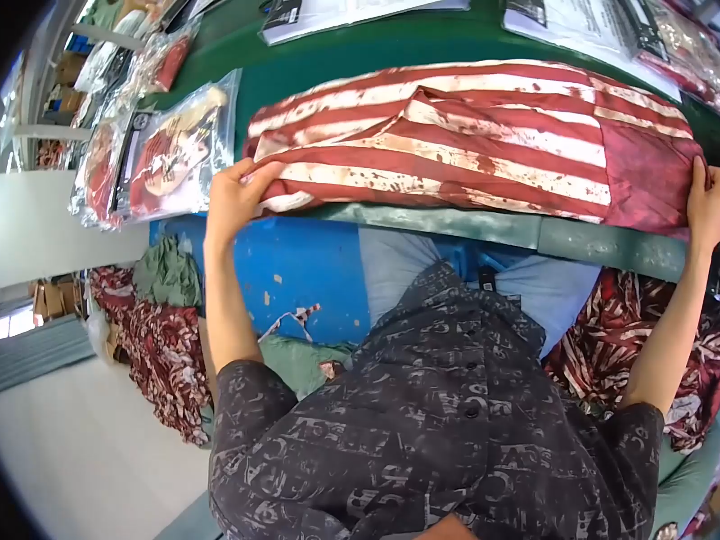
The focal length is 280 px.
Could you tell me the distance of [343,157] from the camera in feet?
1.01

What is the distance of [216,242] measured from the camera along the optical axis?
1.082ft

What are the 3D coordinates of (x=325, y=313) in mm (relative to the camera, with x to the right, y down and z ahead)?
(-164, 204, 1300)

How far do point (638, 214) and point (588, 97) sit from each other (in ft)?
0.54

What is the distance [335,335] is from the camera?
129.9 centimetres

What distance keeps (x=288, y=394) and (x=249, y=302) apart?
133.4cm

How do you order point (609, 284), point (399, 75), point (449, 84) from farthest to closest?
1. point (609, 284)
2. point (399, 75)
3. point (449, 84)

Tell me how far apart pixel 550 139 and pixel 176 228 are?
2146 millimetres

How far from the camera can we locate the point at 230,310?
0.36 metres

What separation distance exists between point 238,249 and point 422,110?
1.46 m

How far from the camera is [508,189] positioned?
267mm

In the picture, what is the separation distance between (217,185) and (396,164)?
225 millimetres

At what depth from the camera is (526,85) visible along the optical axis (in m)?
0.24

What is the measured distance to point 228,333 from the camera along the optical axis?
353 millimetres

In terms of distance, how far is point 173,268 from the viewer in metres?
1.66

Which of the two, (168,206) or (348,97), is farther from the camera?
(168,206)

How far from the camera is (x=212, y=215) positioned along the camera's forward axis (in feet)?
1.06

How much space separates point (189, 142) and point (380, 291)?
0.52 meters

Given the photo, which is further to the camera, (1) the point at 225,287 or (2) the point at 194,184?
(2) the point at 194,184

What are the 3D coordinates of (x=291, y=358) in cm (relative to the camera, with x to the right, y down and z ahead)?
(-31.7, 40.1, 120.6)

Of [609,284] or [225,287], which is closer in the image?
[225,287]

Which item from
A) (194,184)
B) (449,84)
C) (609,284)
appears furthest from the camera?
(609,284)

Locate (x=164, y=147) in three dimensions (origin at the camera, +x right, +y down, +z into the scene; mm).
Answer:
(-447, -273, 466)
